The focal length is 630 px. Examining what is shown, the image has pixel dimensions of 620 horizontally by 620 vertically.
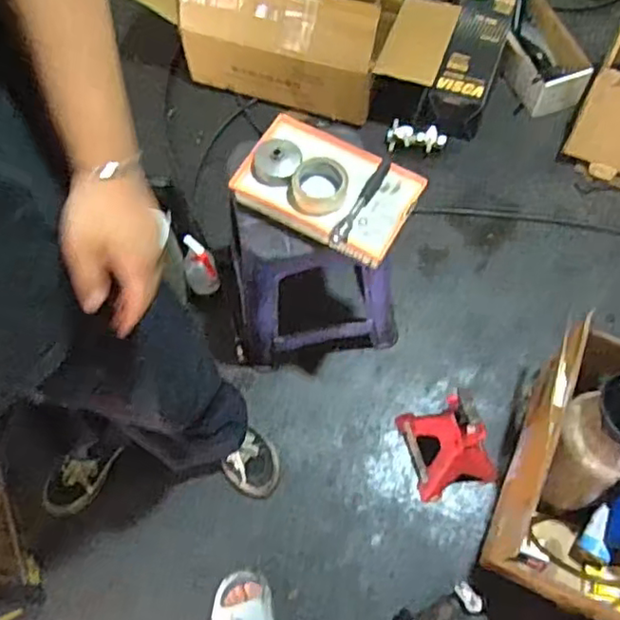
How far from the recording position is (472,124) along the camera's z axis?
182.1 centimetres

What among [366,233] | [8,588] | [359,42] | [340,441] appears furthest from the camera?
[359,42]

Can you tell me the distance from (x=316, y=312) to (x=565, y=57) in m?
1.149

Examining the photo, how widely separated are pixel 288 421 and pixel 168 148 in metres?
0.906

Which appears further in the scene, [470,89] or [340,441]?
[470,89]

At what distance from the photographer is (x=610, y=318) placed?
1.616 meters

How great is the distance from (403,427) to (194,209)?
817 mm

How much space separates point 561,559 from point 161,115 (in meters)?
1.597

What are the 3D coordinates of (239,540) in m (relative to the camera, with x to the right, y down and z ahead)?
(-0.154, 0.508, 1.401)

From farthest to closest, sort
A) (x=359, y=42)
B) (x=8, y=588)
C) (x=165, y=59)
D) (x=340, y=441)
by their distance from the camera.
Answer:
(x=165, y=59)
(x=359, y=42)
(x=340, y=441)
(x=8, y=588)

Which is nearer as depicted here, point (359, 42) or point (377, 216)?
point (377, 216)

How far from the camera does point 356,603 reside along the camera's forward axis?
1378 millimetres

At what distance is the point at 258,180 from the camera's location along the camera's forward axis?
1.159m

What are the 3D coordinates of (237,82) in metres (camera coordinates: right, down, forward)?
(-0.217, -0.687, 1.889)

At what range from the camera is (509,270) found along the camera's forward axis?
1713 mm

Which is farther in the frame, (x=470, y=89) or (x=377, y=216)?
(x=470, y=89)

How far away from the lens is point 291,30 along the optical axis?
5.634 feet

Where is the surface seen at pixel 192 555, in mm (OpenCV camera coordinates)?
(-258, 539, 1398)

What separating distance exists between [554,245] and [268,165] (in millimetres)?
943

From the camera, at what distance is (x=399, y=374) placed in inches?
61.79

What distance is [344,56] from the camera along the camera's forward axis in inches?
67.40

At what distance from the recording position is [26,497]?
4.269ft

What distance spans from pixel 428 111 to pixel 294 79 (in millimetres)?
398
